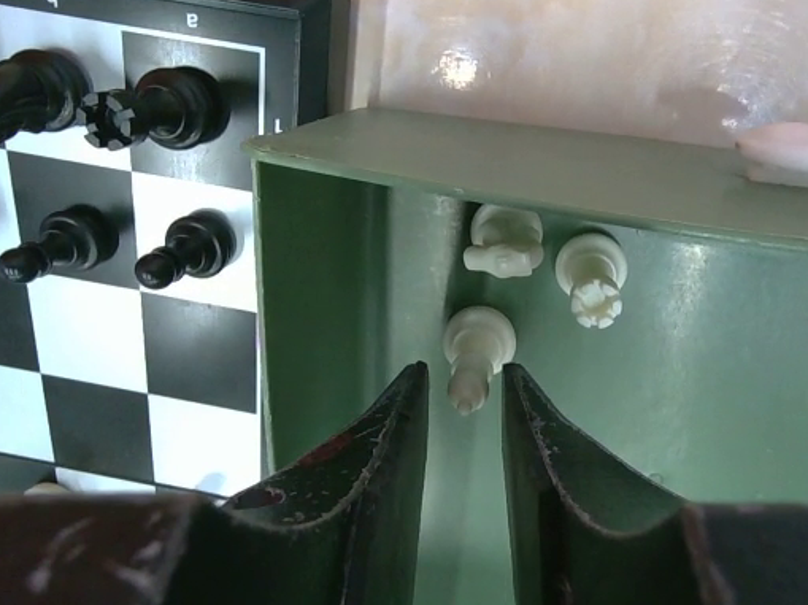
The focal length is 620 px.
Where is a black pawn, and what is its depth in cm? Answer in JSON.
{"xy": [200, 243], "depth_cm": 14.5}
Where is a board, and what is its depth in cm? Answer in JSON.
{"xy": [116, 386], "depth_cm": 17.3}
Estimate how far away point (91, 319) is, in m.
0.165
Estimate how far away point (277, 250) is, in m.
0.110
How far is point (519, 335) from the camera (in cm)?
17.0
